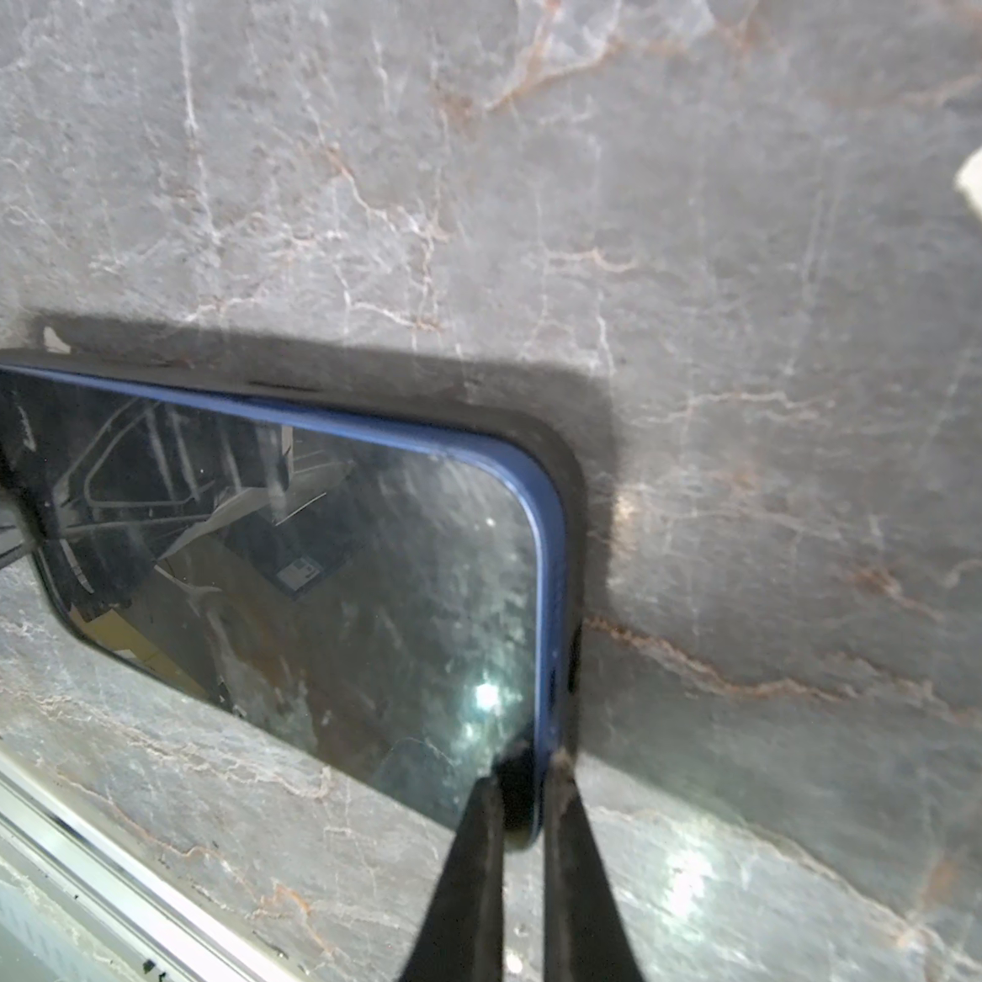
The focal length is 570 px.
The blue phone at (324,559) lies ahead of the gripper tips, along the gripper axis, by 21 millimeters.
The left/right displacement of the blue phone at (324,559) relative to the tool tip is 33 millimeters left.
